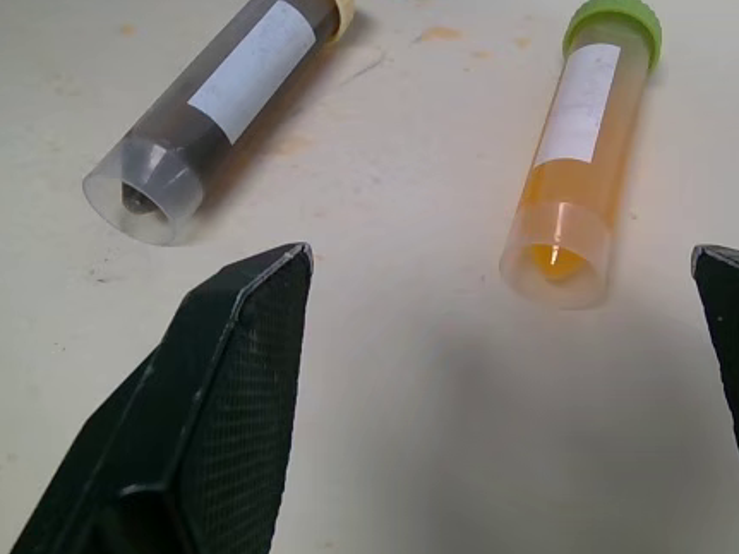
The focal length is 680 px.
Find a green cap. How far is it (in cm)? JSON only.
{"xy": [630, 9], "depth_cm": 24.2}
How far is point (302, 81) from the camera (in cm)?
25.6
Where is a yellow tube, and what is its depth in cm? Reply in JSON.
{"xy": [558, 251], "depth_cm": 18.8}
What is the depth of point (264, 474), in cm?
7.6
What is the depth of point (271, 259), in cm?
9.1
